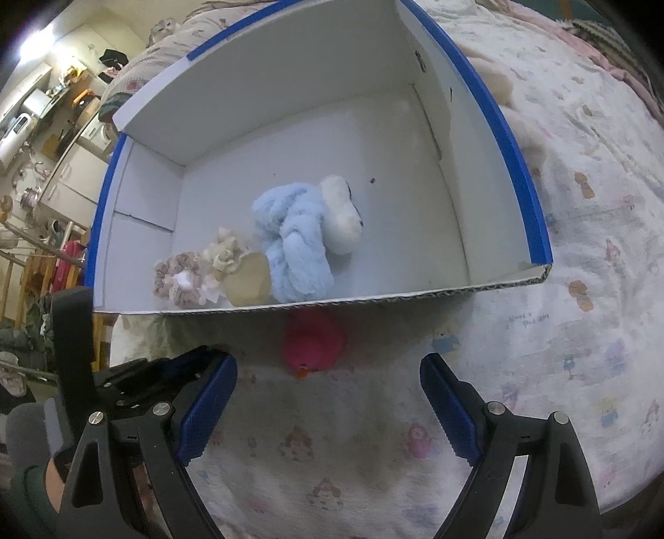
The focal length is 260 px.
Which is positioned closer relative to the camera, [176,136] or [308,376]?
[308,376]

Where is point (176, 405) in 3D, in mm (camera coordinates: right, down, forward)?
(-54, 41, 71)

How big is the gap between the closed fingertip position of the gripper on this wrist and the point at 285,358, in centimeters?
5.3

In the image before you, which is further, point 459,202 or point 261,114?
point 261,114

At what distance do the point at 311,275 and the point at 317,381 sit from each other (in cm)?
8.8

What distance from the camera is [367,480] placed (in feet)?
0.480

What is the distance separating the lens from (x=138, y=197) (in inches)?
9.14

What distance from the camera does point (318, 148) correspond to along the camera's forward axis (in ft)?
0.731

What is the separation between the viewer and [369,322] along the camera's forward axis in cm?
18.6

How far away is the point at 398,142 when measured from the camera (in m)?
0.195

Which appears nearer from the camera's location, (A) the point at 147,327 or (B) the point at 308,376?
(B) the point at 308,376

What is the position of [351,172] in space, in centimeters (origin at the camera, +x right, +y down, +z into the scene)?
(1.8, -10.1, 20.8)

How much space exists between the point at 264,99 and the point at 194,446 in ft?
0.972

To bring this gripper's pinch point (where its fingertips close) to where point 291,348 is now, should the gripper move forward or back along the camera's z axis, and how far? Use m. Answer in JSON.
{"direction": "forward", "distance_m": 0.040}

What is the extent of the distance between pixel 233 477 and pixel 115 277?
23.7 centimetres

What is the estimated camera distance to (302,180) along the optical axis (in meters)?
0.224

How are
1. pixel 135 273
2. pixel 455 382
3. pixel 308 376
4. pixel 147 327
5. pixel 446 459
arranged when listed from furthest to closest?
pixel 147 327 > pixel 135 273 > pixel 308 376 > pixel 446 459 > pixel 455 382

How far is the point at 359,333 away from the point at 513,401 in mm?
127

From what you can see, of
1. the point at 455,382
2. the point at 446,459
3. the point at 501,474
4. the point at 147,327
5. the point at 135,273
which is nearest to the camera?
the point at 501,474

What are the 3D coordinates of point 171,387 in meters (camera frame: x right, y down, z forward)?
(-0.113, 0.070, 0.146)

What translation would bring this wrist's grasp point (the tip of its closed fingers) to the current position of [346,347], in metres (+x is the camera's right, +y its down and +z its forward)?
(0.011, 0.008, 0.057)

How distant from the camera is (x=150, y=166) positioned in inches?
9.67

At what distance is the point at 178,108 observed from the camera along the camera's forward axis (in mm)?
194

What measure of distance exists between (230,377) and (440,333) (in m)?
0.138

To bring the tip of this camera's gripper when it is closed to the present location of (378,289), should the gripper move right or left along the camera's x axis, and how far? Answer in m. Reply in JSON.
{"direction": "right", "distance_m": 0.034}

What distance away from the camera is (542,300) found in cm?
14.1

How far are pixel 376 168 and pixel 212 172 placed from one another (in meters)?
0.209
